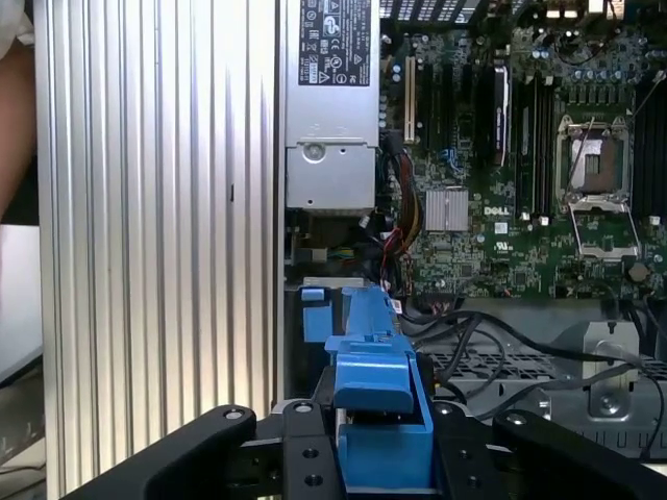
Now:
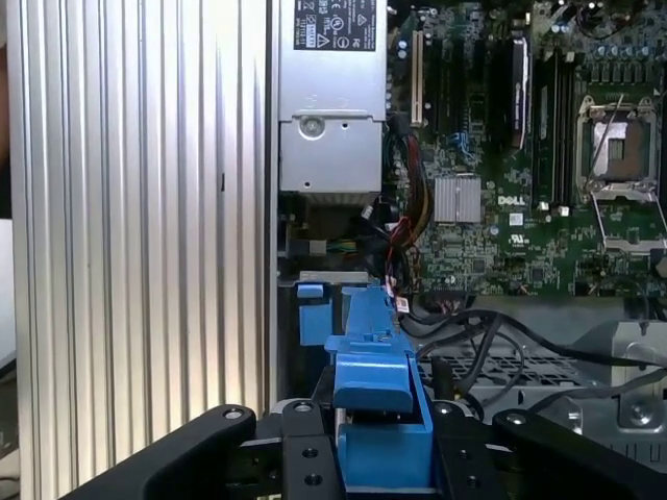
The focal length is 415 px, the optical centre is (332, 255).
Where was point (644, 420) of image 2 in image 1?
[612, 410]
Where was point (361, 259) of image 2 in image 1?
[358, 265]
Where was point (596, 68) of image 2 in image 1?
[574, 89]
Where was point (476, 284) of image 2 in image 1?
[464, 288]
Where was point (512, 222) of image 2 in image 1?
[497, 230]
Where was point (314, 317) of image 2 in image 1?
[316, 317]
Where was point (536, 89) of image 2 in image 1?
[518, 109]
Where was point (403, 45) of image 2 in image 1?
[397, 69]
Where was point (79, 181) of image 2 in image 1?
[101, 193]
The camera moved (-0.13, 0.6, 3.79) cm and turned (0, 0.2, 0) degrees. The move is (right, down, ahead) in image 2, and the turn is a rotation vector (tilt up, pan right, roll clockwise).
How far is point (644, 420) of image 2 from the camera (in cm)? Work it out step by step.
In image 1: (612, 410)
Lens distortion: small
With the camera's turn undone = (612, 410) rotated by (0, -0.2, 0) degrees = (610, 410)
Parallax in x = 610 - 644 = -34 px
Pixels from centre = 610 - 332 = 278 px
Depth = (focal length × move right - pixels from centre × move ahead) / parallax = (415 × (-0.13) - 278 × 3.79) / (-34) = (-53.95 - 1053.62) / (-34) = -1107.57 / (-34) = 32.6 cm
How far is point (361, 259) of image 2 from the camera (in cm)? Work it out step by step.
In image 1: (358, 265)
Lens distortion: small
With the camera's turn undone = (358, 265) rotated by (0, -0.2, 0) degrees = (357, 265)
Parallax in y = 265 - 259 = 6 px, too small to triangulate
Depth ≈ 34.7 cm
